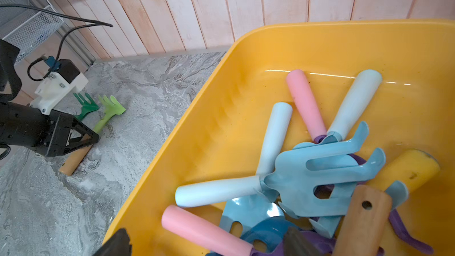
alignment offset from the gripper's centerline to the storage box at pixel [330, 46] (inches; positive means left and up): (-6, 3)
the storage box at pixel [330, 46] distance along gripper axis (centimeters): 21
